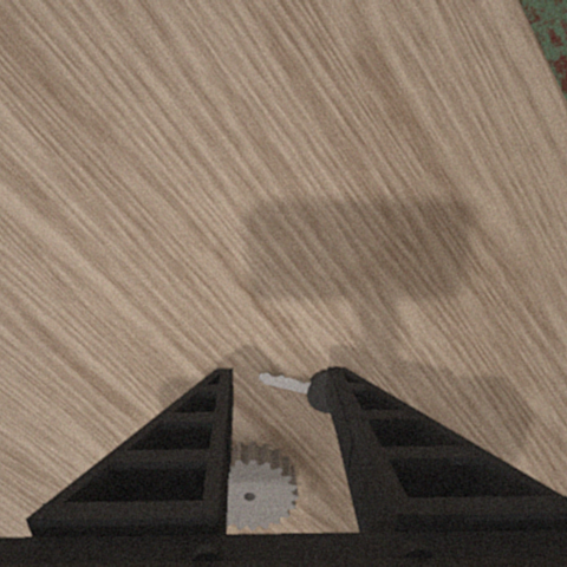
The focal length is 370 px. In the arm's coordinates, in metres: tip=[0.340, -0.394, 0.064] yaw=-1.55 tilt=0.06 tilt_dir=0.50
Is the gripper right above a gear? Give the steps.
Gear: at (260, 487)
Where the gripper would land: (275, 334)
Error right in the picture ≈ -0.006 m
Error up in the picture ≈ -0.071 m
Picture right, in the arm's axes = (cos(yaw), sin(yaw)) = (cos(-1.55), sin(-1.55)) = (0.021, -1.000)
Picture up, in the arm's axes = (-sin(yaw), cos(yaw)) = (1.000, 0.021)
Move = error right · picture right + error up · picture up = -0.006 · (0.021, -1.000) + (-0.071) · (1.000, 0.021) = (-0.071, 0.005) m
Goal = tip + move = (0.340, -0.394) + (-0.071, 0.005) = (0.269, -0.389) m
Distance to move = √((-0.071)² + 0.005²) = 0.071 m
Lined up (within 0.02 m)? 0.071 ≥ 0.02, so no
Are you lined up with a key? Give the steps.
Key: at (302, 386)
Where the gripper would land: (275, 334)
Error right in the picture ≈ 0.012 m
Error up in the picture ≈ -0.023 m
Picture right, in the arm's axes = (cos(yaw), sin(yaw)) = (cos(-1.55), sin(-1.55)) = (0.021, -1.000)
Picture up, in the arm's axes = (-sin(yaw), cos(yaw)) = (1.000, 0.021)
Move = error right · picture right + error up · picture up = 0.012 · (0.021, -1.000) + (-0.023) · (1.000, 0.021) = (-0.023, -0.012) m
Goal = tip + move = (0.340, -0.394) + (-0.023, -0.012) = (0.317, -0.406) m
Distance to move = √((-0.023)² + (-0.012)²) = 0.026 m
Lined up (within 0.02 m)? 0.026 ≥ 0.02, so no
